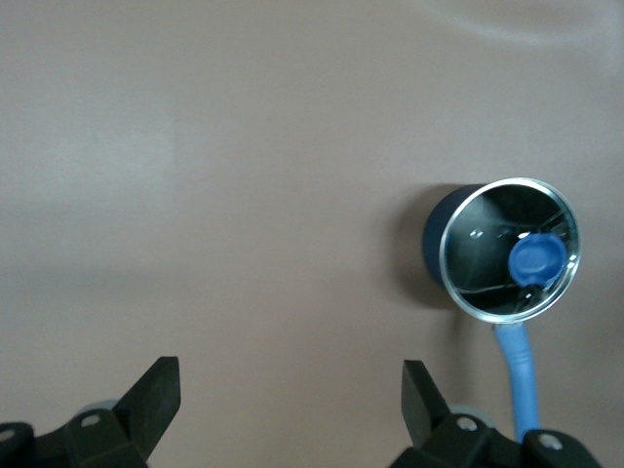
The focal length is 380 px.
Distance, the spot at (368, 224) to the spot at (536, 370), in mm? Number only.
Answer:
332
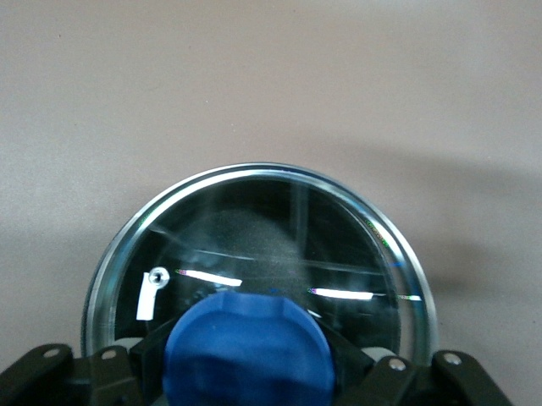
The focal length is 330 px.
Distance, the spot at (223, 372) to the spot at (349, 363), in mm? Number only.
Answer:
45
